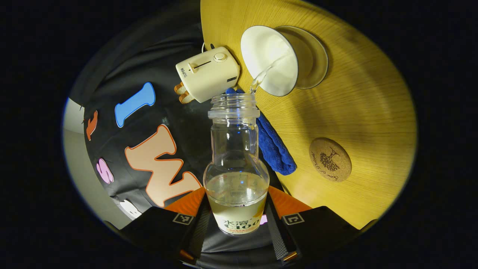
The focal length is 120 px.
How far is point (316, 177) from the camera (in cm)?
23.2
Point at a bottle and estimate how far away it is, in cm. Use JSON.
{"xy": [236, 175], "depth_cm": 8.7}
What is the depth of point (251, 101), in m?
0.085
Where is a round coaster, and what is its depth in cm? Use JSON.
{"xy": [336, 173], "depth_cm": 13.2}
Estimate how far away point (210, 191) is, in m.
0.092
